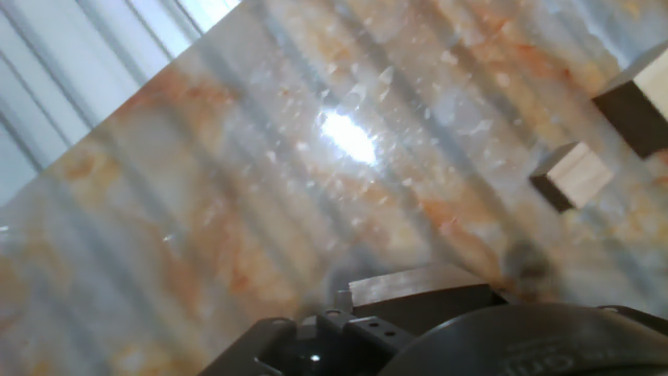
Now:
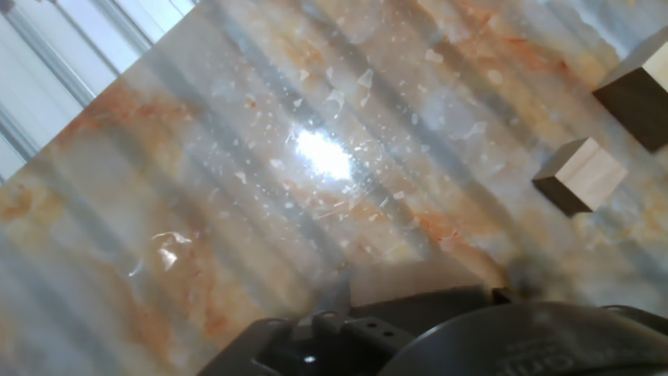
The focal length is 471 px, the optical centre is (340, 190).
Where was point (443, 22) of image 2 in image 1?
[460, 26]
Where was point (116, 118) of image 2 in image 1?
[167, 98]
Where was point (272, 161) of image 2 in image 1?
[299, 144]
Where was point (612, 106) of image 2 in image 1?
[609, 113]
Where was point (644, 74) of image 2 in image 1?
[634, 87]
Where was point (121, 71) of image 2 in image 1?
[174, 56]
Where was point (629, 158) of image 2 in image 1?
[621, 162]
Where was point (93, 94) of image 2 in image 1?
[149, 75]
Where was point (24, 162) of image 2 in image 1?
[88, 130]
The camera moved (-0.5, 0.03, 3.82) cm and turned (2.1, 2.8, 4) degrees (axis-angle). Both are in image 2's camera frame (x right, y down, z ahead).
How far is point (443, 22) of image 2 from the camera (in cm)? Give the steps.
Same point in image 1: (460, 26)
Lens distortion: small
With the camera's turn undone = (460, 26) rotated by (-2.1, -2.8, -4) degrees = (424, 40)
Shift in x = 424 - 443 = -19 px
Pixels from centre = 424 - 340 = 84 px
Depth = (focal length × move right - pixels from centre × move ahead) / shift = (471 × (-0.5) - 84 × 3.82) / (-19) = (-235.5 - 320.88) / (-19) = -556.38 / (-19) = 29.3 cm
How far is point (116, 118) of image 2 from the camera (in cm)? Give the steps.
Same point in image 1: (167, 98)
Lens distortion: small
With the camera's turn undone = (167, 98) rotated by (-2.1, -2.8, -4) degrees = (136, 127)
Shift in x = 136 - 116 = 20 px
Pixels from centre = 136 - 340 = -204 px
Depth = (focal length × move right - pixels from centre × move ahead) / shift = (471 × (-0.5) - (-204) × 3.82) / 20 = (-235.5 - (-779.28)) / 20 = 543.78 / 20 = 27.2 cm
